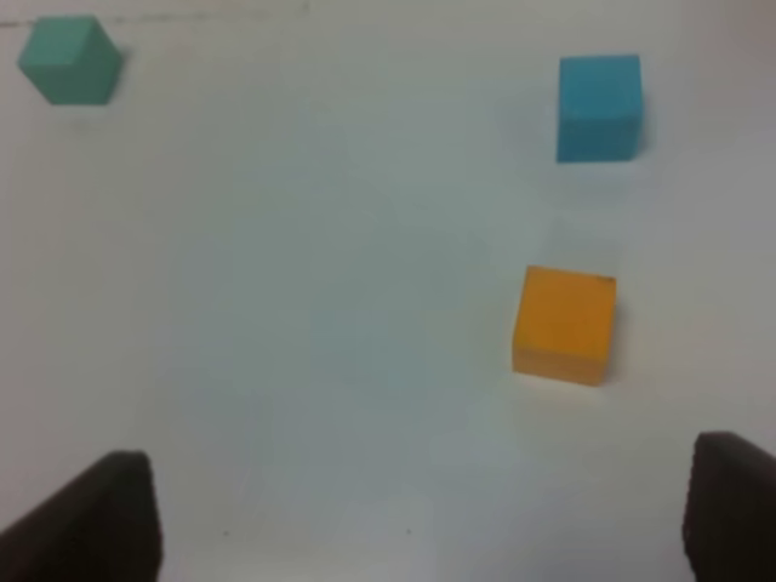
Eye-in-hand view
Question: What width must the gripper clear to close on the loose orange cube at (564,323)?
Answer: Roughly 4.1 centimetres.

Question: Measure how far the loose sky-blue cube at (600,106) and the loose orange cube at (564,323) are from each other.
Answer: Roughly 11.8 centimetres.

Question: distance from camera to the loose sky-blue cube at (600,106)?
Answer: Roughly 36.6 centimetres.

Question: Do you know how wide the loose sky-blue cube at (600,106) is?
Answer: Roughly 4.0 centimetres.

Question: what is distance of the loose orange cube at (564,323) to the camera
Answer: Roughly 32.2 centimetres.

